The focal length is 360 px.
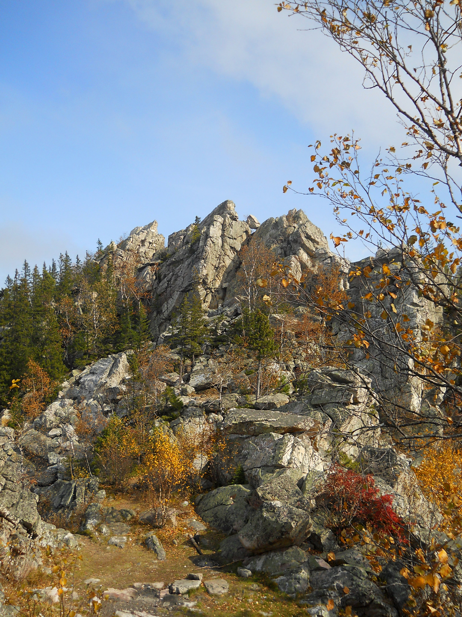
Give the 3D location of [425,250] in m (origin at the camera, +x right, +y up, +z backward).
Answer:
(2.65, 0.79, -4.86)

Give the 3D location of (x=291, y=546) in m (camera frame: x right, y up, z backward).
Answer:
(1.86, -7.29, -10.98)

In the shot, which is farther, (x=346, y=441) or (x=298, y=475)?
(x=298, y=475)

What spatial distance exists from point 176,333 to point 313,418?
29.4 m

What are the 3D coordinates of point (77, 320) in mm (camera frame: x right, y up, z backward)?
(-23858, -1893, -55562)

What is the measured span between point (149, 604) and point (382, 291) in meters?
9.42

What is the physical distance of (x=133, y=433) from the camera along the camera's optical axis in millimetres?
21938

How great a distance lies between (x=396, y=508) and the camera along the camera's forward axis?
458 inches

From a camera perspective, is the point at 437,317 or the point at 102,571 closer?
the point at 102,571

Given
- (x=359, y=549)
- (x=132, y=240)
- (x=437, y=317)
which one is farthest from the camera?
(x=132, y=240)

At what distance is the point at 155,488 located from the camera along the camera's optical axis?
15.8 m

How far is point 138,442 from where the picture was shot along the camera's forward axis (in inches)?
850

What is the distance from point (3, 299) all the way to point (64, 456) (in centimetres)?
4066

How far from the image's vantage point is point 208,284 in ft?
184

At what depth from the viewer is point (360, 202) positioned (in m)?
5.36

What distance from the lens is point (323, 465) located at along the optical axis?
16297mm

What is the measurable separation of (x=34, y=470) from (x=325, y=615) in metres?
23.6

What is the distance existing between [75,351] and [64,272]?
26728 mm

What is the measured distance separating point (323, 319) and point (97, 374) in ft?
130

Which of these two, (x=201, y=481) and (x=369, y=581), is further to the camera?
(x=201, y=481)

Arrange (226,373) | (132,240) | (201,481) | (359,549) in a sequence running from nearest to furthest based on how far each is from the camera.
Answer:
1. (359,549)
2. (201,481)
3. (226,373)
4. (132,240)

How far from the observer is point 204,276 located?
2199 inches

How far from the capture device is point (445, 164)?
15.8ft
